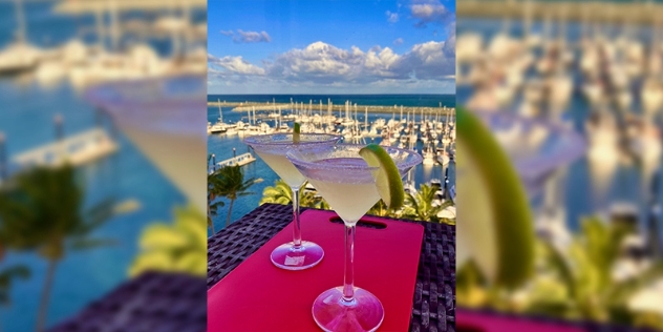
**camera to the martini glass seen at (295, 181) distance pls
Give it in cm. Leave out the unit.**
60.2

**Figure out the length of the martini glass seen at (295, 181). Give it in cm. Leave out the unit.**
17.5

